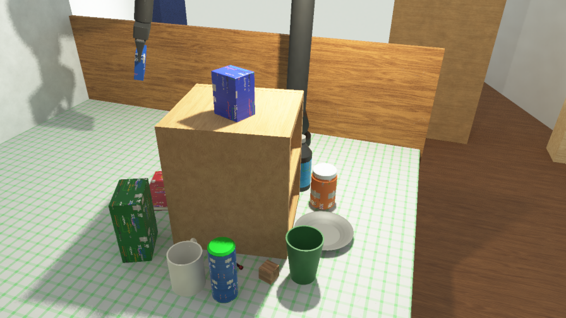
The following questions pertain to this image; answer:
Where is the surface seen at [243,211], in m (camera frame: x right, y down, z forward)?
(-0.085, 0.113, 0.865)

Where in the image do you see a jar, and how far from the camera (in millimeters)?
(323, 186), 1032 millimeters

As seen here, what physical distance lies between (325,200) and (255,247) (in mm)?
242

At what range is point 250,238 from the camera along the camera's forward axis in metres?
0.901

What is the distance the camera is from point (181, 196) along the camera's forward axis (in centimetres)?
86.9

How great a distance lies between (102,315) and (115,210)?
0.663ft

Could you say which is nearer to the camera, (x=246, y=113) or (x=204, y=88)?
(x=246, y=113)

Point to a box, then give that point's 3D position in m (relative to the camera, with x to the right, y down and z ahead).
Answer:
(140, 65), at (-0.425, -0.280, 1.204)

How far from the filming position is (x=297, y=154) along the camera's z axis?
100.0cm

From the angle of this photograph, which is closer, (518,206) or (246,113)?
(246,113)

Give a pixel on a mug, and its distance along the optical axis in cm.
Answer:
[187,274], 79.1 cm

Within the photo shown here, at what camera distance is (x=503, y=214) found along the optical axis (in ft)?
7.948

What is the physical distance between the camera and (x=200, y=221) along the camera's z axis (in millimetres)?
897

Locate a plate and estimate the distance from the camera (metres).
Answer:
[330, 227], 1.008 metres

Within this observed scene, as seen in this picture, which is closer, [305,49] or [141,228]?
[141,228]

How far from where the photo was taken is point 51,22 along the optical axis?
148.1cm

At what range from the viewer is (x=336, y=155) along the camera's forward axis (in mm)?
1330

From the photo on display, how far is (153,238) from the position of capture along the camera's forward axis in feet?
3.055

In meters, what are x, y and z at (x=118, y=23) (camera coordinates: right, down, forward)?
(-0.610, -0.505, 1.497)

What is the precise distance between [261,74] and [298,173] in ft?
1.633

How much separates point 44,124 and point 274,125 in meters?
1.117
